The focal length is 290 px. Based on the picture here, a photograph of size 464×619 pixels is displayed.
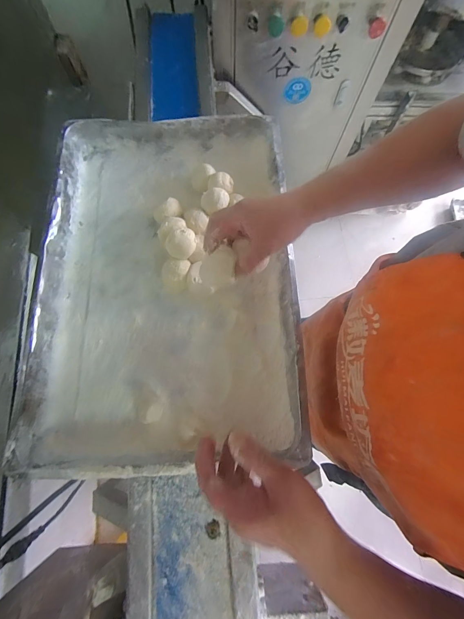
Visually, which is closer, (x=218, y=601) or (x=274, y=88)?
(x=218, y=601)

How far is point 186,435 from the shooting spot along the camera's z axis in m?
0.404

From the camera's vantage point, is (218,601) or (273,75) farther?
(273,75)

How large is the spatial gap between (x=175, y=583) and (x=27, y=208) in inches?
54.27

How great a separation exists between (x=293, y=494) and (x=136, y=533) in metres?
0.279

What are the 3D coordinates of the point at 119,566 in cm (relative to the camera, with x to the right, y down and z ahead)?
(-17.3, 39.5, 45.2)

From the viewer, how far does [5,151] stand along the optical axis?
1124 millimetres

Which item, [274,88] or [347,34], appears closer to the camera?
[347,34]

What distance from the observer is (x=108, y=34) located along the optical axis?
1.168 meters

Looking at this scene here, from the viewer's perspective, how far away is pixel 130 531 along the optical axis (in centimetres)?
39.7

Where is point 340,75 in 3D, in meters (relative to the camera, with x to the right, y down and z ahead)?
(0.315, -0.675, 0.804)

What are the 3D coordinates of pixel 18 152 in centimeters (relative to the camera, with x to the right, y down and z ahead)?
(-84.7, -62.5, 115.3)

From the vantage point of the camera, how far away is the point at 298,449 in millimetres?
365

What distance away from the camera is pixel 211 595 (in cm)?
38.0

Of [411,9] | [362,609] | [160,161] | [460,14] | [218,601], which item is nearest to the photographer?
[362,609]

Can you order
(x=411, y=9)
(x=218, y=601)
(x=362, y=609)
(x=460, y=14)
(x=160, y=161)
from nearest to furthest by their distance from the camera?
(x=362, y=609), (x=218, y=601), (x=160, y=161), (x=411, y=9), (x=460, y=14)

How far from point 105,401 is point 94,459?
7.6cm

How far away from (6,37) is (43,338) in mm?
1292

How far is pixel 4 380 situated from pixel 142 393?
655 mm

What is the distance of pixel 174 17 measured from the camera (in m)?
0.671

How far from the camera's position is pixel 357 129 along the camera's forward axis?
1016mm

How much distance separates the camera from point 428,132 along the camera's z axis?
301 millimetres

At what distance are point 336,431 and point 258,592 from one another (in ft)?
0.749
